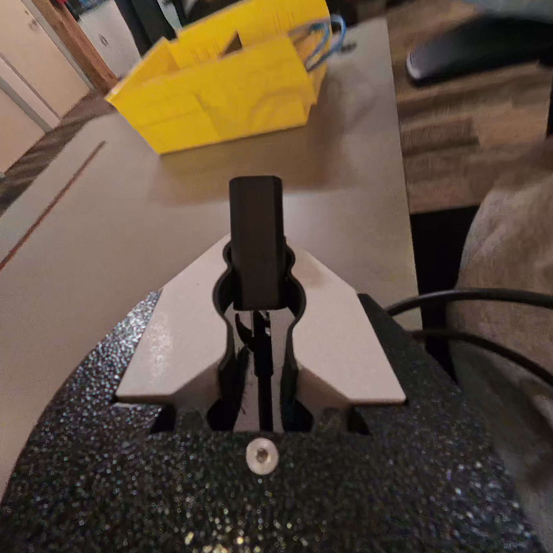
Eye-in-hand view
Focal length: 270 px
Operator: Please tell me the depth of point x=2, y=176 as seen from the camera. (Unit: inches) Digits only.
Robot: 117.4
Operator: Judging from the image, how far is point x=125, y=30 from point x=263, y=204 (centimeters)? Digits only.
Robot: 478.7
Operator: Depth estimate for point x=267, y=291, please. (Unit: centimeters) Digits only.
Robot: 10.2
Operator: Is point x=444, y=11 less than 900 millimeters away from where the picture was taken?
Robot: no
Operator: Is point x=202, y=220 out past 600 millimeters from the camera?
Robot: no
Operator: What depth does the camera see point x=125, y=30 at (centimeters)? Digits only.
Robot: 321.0
